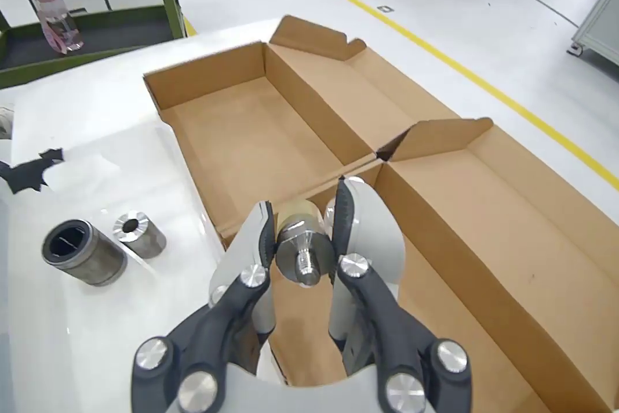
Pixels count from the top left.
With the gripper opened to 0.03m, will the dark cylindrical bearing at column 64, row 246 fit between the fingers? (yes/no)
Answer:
no
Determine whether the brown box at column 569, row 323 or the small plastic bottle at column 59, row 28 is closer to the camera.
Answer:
the brown box
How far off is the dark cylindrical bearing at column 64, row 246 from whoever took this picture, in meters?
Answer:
0.28m
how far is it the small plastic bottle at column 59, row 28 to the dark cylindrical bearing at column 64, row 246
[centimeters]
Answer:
103cm
